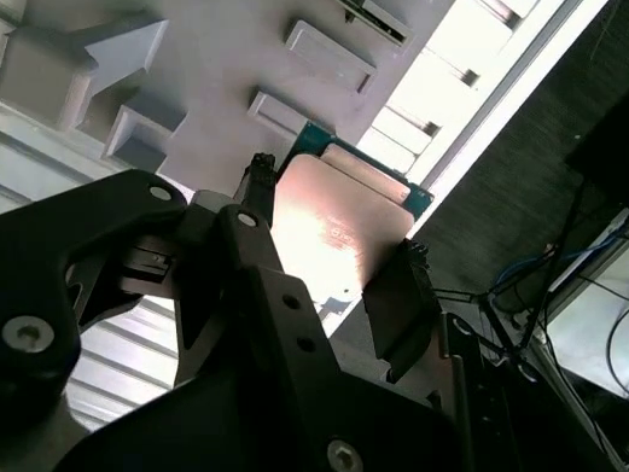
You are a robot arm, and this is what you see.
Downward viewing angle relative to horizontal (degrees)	61
